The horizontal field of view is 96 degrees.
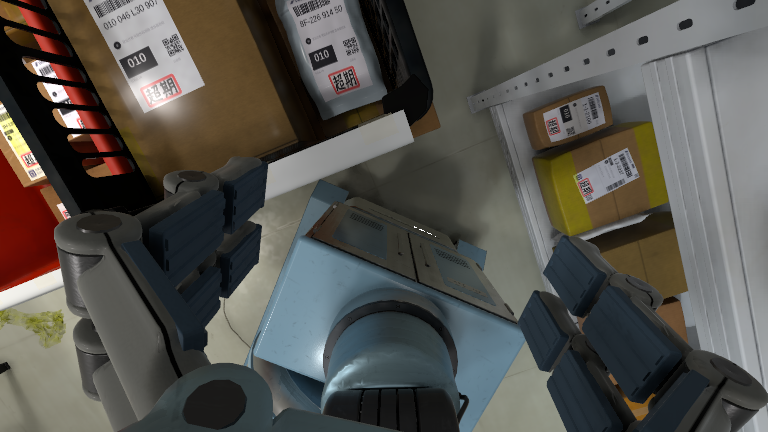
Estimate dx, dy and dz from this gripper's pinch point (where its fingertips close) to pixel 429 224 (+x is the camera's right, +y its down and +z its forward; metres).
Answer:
(0.141, 0.014, 0.992)

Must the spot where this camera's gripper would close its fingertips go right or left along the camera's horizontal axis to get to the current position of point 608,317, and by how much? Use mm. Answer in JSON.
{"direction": "right", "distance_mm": 61}

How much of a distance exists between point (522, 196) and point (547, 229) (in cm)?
11.2

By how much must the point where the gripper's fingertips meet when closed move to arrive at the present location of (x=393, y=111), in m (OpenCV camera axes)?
(0.000, -0.107, 0.162)

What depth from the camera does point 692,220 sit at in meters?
0.362

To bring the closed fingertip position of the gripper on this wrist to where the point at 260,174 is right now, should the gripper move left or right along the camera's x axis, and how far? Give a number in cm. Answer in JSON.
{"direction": "left", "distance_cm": 5.4}

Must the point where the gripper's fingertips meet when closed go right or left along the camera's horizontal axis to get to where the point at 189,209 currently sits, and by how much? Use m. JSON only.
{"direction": "left", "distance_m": 0.059}

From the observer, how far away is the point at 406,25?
0.965ft

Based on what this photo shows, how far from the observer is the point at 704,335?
410mm

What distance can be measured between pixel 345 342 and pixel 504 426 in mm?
1177

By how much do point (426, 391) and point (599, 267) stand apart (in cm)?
30.1

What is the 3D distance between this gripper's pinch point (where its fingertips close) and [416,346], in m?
0.307

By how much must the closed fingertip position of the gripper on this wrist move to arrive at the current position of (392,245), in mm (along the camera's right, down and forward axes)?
(9, 45, 541)

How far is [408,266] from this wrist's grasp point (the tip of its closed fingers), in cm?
46.8

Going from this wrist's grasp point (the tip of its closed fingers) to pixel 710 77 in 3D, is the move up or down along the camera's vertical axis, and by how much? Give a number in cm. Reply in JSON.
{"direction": "up", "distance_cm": 13.5}

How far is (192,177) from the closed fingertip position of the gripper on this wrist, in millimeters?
83

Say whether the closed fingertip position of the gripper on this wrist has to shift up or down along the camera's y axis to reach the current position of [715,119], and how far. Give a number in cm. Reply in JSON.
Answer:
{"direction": "up", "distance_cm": 10.0}

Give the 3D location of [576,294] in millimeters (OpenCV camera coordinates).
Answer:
(68, 28, 124)

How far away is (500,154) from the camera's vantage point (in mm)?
1085

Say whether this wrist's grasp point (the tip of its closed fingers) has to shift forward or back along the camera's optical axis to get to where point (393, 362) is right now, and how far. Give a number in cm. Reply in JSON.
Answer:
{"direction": "forward", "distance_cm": 25.4}
